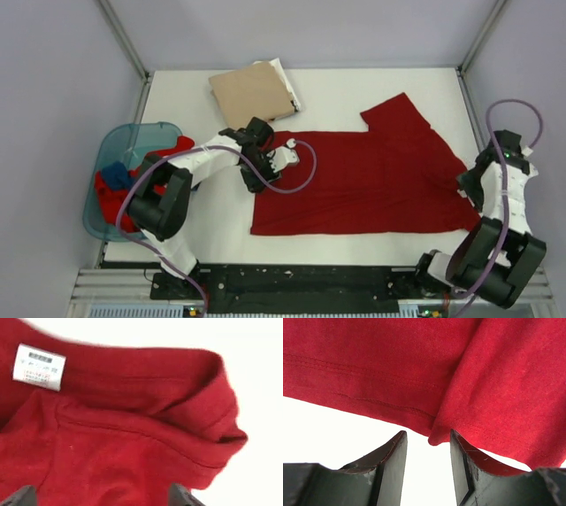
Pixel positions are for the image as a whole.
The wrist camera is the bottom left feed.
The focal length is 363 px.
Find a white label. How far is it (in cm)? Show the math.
Location: (40, 367)
Edge pixels: (15, 361), (62, 373)
Size in the image = √((62 − 15)² + (373 − 361)²) = 49 px
Physical size ≈ 2.6 cm
Depth = focal length × physical size ÷ size in the image = 363 × 2.6 ÷ 49 = 19.3 cm
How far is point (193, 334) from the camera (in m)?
0.195
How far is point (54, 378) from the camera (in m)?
0.200
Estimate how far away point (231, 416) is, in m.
0.204
